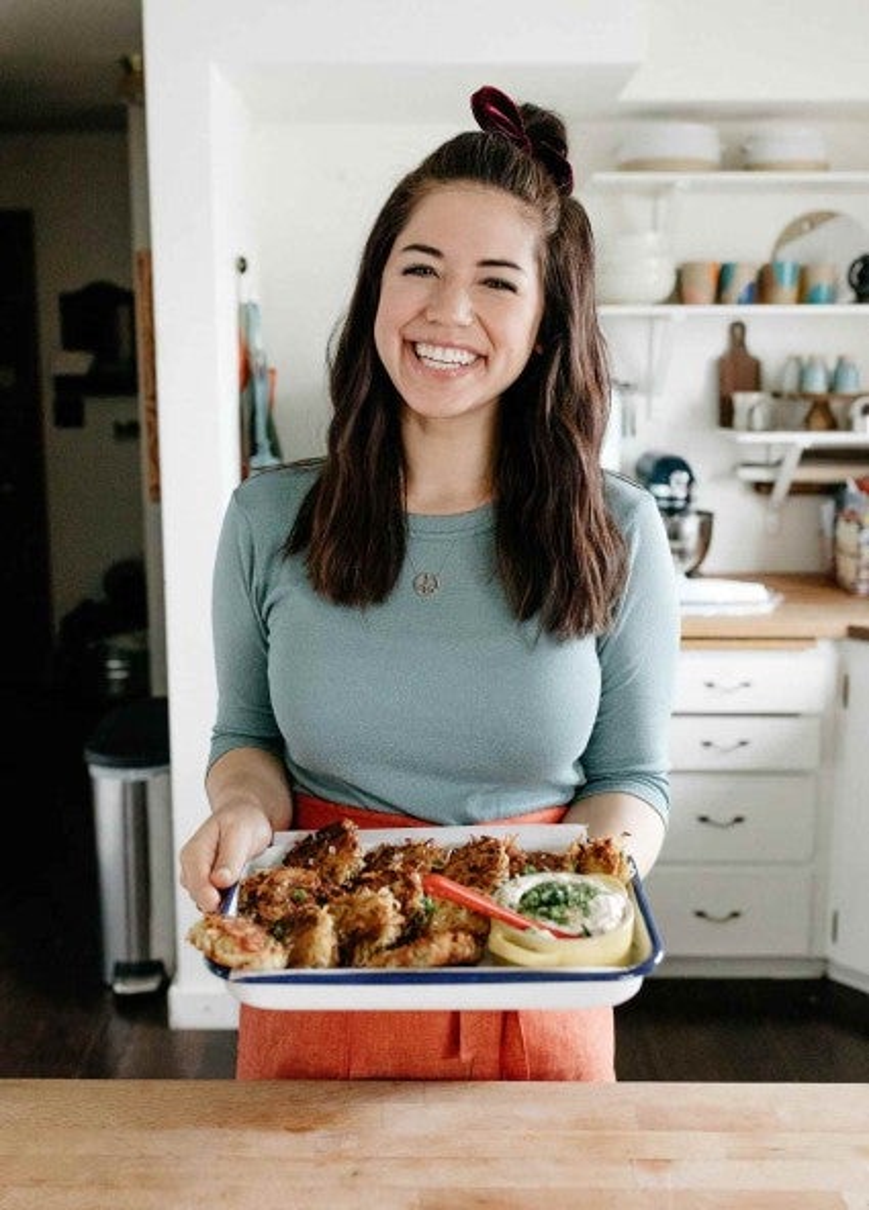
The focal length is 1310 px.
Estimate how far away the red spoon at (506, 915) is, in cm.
106.3
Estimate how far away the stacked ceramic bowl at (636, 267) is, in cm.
316.4
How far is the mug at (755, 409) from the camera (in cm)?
336.1
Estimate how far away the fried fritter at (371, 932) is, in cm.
105.5
